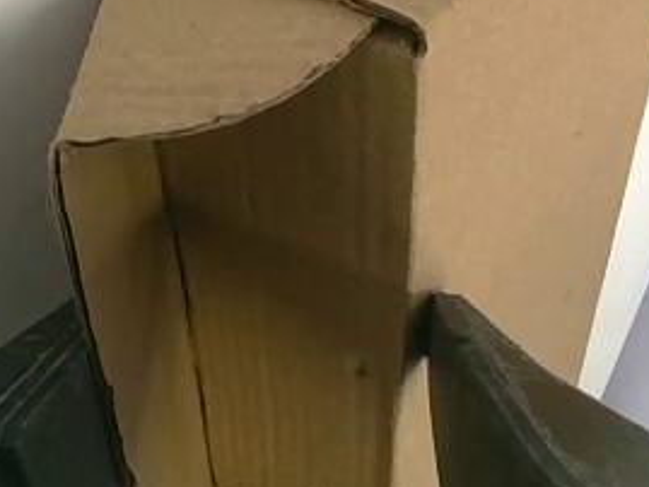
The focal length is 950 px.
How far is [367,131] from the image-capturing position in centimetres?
11.4

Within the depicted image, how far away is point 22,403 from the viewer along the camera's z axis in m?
0.096

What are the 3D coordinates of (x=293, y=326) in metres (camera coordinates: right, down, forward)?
(-0.005, 0.013, 0.146)

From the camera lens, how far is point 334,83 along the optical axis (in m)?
0.112

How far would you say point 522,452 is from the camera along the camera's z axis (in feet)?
0.278

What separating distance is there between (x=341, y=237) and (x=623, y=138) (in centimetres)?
9.3

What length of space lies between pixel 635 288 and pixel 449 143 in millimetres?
499

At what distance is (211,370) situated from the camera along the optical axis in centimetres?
16.8

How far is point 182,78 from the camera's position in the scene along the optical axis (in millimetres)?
105

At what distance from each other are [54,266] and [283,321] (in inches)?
1.42

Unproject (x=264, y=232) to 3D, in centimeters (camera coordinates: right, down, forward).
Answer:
(-0.9, -0.2, 13.6)

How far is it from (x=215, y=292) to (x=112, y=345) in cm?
2.7

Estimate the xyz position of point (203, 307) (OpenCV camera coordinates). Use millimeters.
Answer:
(-20, 11, 157)

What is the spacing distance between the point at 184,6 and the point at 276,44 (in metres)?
0.015

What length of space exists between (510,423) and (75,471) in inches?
2.02

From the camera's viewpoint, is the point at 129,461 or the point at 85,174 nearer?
the point at 85,174

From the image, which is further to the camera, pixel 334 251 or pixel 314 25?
pixel 334 251

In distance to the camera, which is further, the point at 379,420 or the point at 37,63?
the point at 379,420

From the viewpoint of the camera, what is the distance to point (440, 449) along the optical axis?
5.03 inches

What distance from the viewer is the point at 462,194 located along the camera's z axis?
0.424 ft

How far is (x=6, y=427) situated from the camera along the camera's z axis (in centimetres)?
8.9
